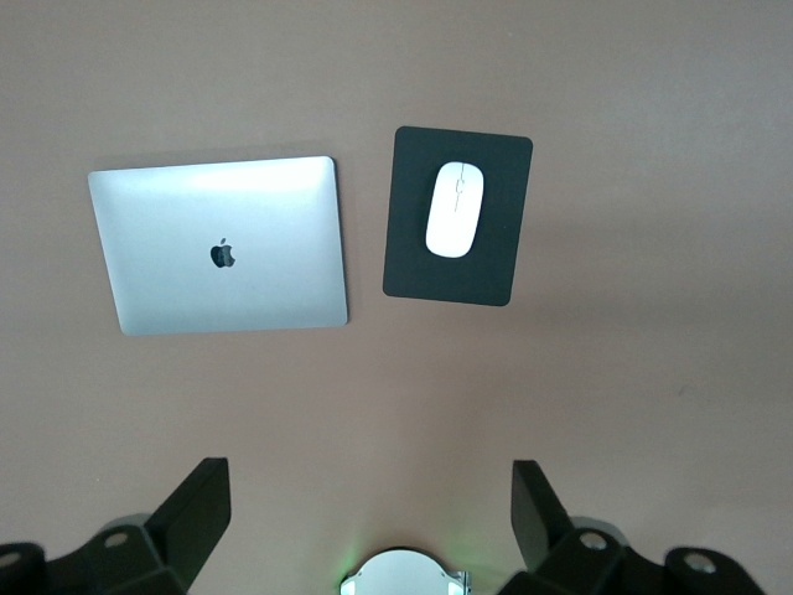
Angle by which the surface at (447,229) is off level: 6 degrees
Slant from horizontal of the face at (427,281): 1 degree
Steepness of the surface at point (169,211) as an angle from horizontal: 2 degrees
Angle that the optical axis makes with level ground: 75 degrees
